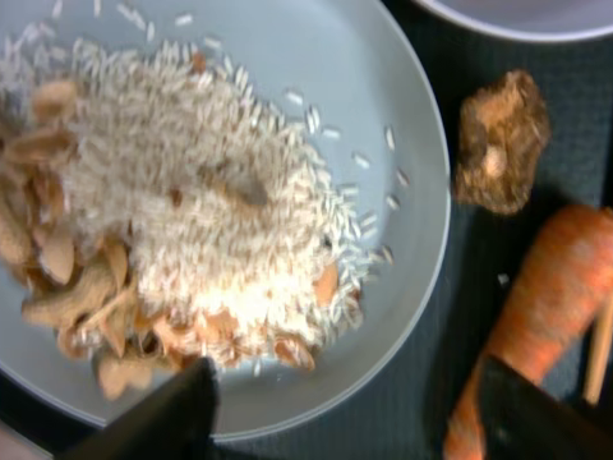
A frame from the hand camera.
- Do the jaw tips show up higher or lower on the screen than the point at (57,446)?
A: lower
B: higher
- B
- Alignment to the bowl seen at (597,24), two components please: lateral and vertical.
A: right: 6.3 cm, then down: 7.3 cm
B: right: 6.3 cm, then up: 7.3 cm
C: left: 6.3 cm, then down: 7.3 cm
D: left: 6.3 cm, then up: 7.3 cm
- B
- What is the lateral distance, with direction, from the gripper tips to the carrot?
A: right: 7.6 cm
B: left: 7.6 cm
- A
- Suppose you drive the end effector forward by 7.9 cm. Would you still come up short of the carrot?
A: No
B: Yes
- A
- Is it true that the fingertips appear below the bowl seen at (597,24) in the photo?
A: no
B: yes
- B
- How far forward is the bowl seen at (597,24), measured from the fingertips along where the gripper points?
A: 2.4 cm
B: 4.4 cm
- B
